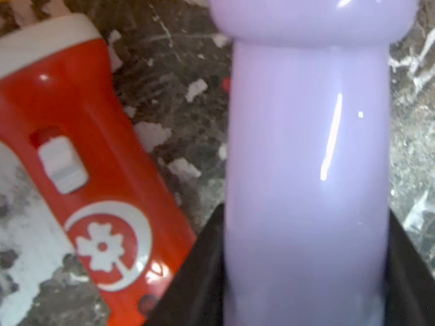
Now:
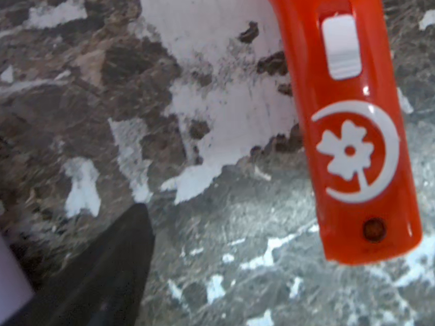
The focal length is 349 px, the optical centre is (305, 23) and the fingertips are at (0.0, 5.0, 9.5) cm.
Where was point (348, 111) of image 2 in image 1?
[90, 215]
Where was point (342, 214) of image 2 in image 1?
[117, 300]
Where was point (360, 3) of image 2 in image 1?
[72, 122]
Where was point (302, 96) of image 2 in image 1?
[53, 214]
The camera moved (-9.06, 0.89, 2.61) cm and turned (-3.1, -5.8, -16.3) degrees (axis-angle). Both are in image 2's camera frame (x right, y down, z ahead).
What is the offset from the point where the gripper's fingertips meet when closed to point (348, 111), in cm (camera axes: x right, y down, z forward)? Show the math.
Same point in image 1: (90, 215)
Lens distortion: small
With the camera's turn undone = (90, 215) rotated by (3.1, 5.8, 16.3) degrees = (102, 124)
Parallax in x = 102 - 348 = -246 px
Pixels from centre = 102 - 305 = -203 px
Depth = (focal length * move right - pixels from centre * move ahead) / parallax = (349 * (-9.06) - (-203) * 2.61) / (-246) = (-3161.94 - (-529.83)) / (-246) = -2632.11 / (-246) = 10.7 cm
Right of the camera ~ 1.3 cm
Down from the camera ~ 2.5 cm
From the fingertips = (right, down, depth) - fingertips = (1.3, 2.5, 10.7) - (0.0, 5.0, 9.5) = (1.3, -2.5, 1.2) cm
Between the fingers? no
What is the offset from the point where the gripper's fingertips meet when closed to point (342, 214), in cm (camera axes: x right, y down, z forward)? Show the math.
Same point in image 1: (117, 300)
Lens distortion: small
With the camera's turn undone = (117, 300) rotated by (3.1, 5.8, 16.3) degrees = (105, 204)
Parallax in x = 105 - 342 = -237 px
Pixels from centre = 105 - 305 = -200 px
Depth = (focal length * move right - pixels from centre * move ahead) / parallax = (349 * (-9.06) - (-200) * 2.61) / (-237) = (-3161.94 - (-522)) / (-237) = -2639.94 / (-237) = 11.1 cm
Right of the camera ~ 1.2 cm
Down from the camera ~ 5.7 cm
From the fingertips = (right, down, depth) - fingertips = (1.2, 5.7, 11.1) - (0.0, 5.0, 9.5) = (1.2, 0.7, 1.6) cm
Between the fingers? maybe
